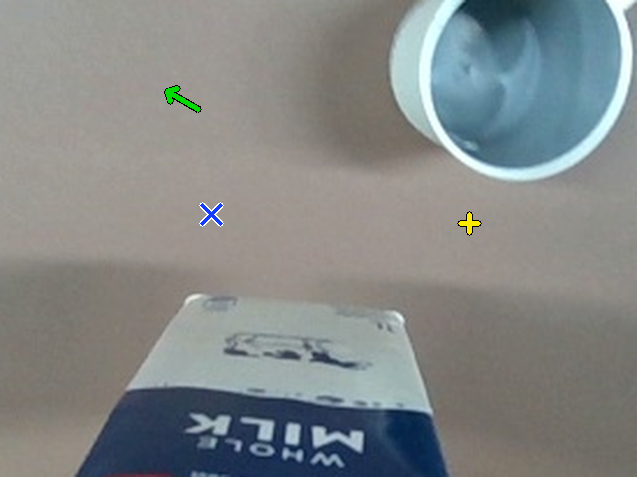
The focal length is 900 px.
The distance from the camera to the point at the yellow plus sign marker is 46.9 centimetres.
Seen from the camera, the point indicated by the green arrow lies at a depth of 44.4 centimetres.
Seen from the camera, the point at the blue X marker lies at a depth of 45.7 centimetres.
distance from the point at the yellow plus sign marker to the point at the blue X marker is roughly 13.2 centimetres
